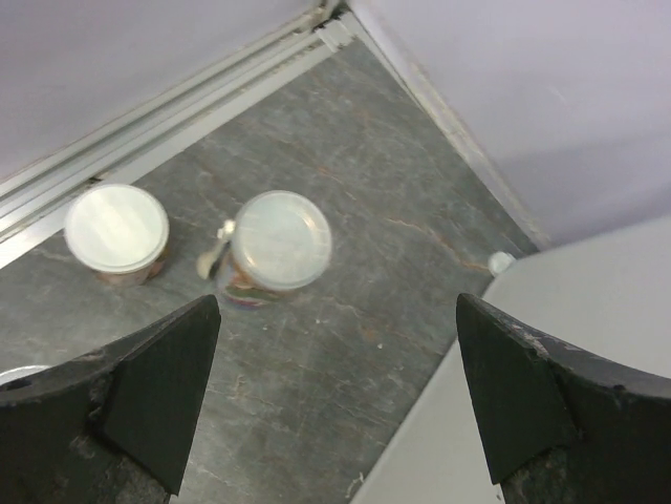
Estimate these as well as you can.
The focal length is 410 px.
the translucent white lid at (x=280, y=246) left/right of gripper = left
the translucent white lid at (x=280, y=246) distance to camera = 26 cm
